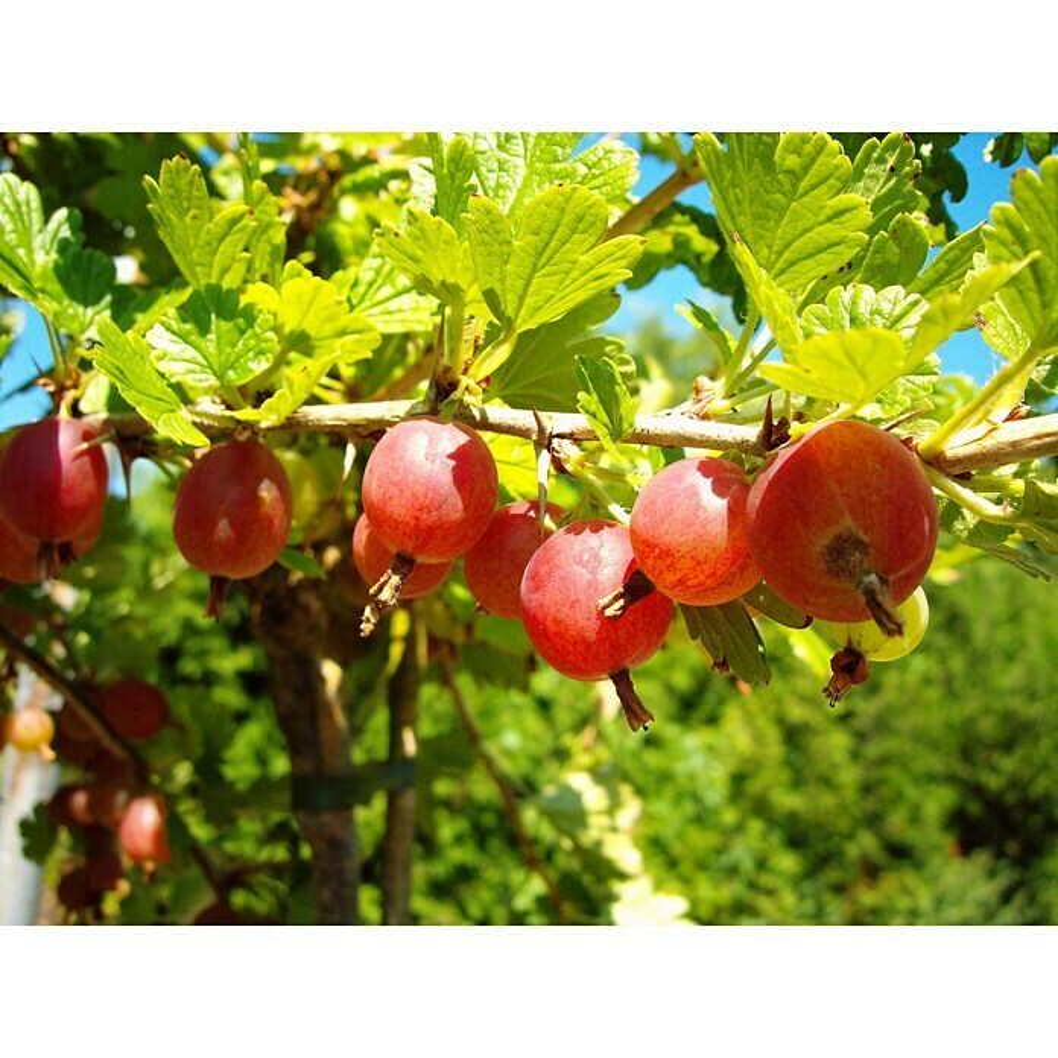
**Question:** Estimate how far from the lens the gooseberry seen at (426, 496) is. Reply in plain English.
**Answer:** Somewhere near 188 mm.

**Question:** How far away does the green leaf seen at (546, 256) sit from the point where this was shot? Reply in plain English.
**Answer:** Estimated at 192 mm.

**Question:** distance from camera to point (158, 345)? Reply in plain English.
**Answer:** About 204 mm from the camera.

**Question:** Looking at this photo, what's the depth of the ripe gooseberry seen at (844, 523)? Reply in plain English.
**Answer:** About 164 mm from the camera.

